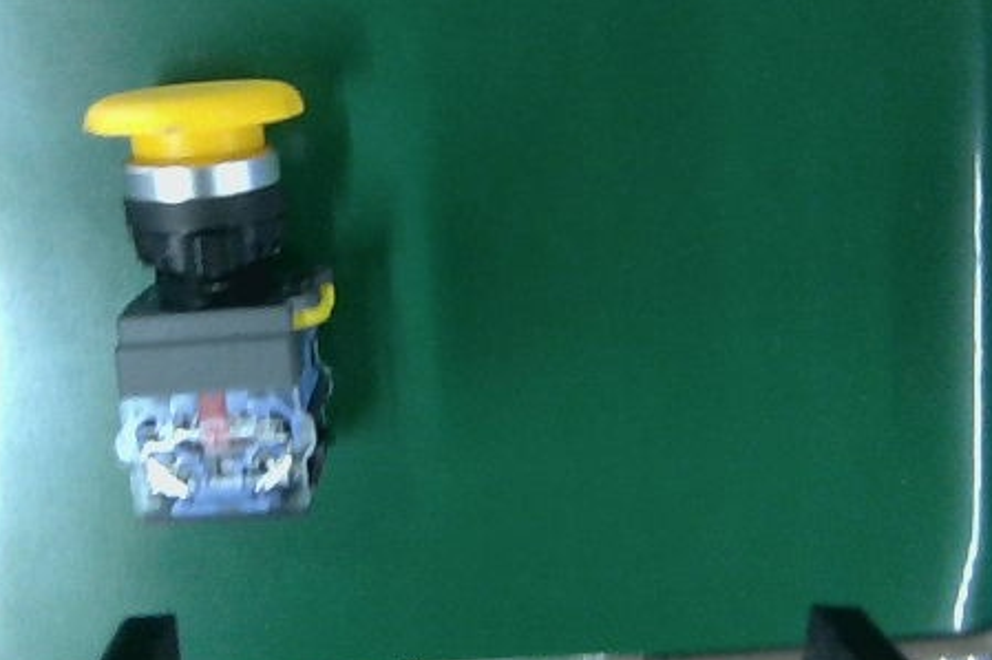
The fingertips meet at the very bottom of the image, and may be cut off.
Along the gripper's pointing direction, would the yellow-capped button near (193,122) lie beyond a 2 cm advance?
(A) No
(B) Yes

(B) Yes

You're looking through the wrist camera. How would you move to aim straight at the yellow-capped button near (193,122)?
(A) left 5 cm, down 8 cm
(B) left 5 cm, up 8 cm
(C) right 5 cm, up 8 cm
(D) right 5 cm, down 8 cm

(B) left 5 cm, up 8 cm

